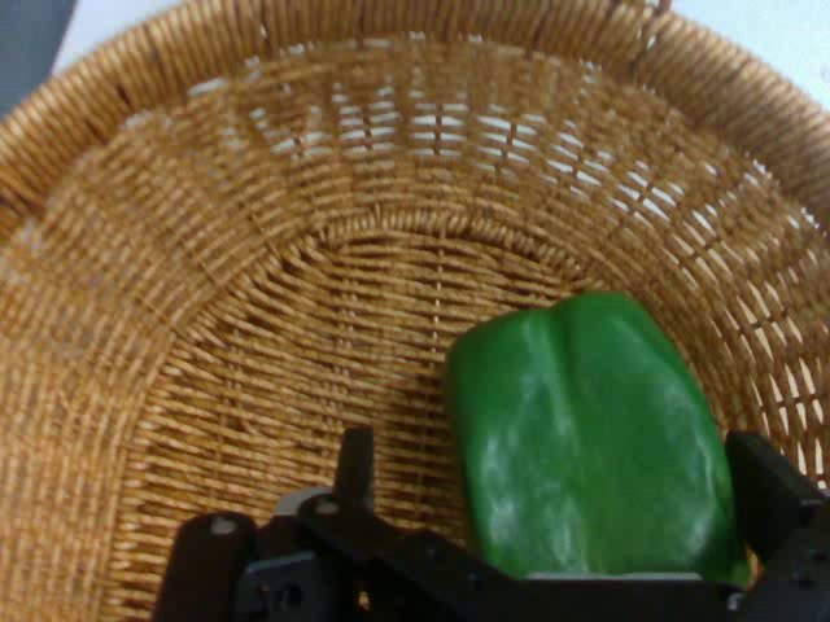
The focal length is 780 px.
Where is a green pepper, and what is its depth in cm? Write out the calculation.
Location: (590, 433)
Endpoints: (463, 478), (718, 427)
Span in pixels = √((718 − 463)² + (478 − 427)²) = 260 px
Physical span ≈ 5.8 cm
Depth = focal length × physical span ÷ span in pixels = 780 × 5.8 ÷ 260 = 17.4 cm
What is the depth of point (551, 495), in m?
0.17
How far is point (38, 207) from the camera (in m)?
0.21
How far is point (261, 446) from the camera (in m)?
0.24
